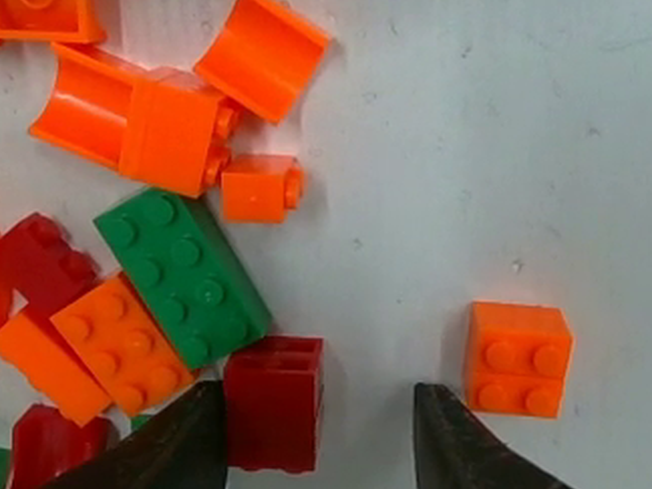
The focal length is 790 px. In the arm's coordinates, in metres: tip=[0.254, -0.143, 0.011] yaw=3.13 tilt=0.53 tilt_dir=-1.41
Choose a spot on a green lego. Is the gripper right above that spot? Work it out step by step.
Green lego: at (168, 242)
Spot straight below the gripper: (315, 400)
Offset right in the picture ≈ -0.023 m
Offset up in the picture ≈ 0.033 m
Picture right, in the arm's axes = (cos(yaw), sin(yaw)) = (cos(3.13), sin(3.13)) = (-1.000, 0.012)
Picture up, in the arm's axes = (-sin(yaw), cos(yaw)) = (-0.012, -1.000)
Move = offset right · picture right + offset up · picture up = -0.023 · (-1.000, 0.012) + 0.033 · (-0.012, -1.000) = (0.023, -0.033) m
Target = tip + move = (0.254, -0.143) + (0.023, -0.033) = (0.277, -0.176) m
Distance to move = √(0.023² + (-0.033)²) = 0.040 m
Lined up (within 0.02 m)? 0.040 ≥ 0.02, so no
